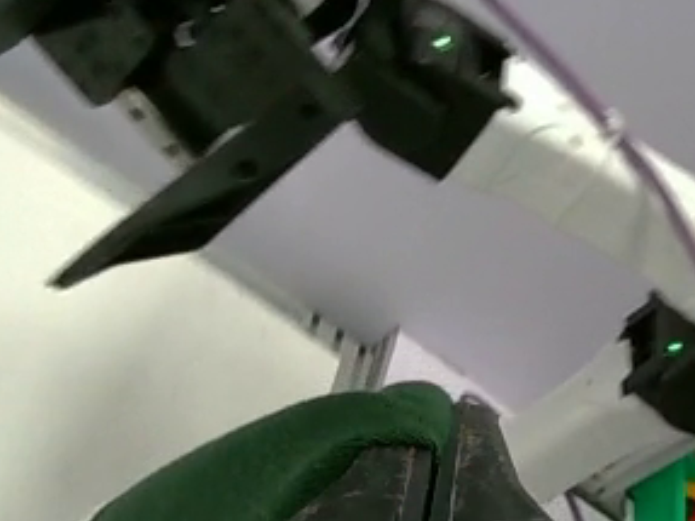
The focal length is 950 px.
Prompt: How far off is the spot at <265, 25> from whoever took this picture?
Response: roughly 14.6 inches

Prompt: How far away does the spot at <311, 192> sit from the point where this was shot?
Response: roughly 36.3 inches

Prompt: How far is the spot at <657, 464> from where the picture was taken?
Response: roughly 40.6 inches

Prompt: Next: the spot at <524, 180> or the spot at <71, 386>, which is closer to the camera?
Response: the spot at <524, 180>

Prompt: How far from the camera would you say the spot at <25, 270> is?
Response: roughly 31.4 inches

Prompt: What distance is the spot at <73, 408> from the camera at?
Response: roughly 29.3 inches

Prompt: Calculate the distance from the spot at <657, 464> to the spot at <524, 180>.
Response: roughly 26.1 inches

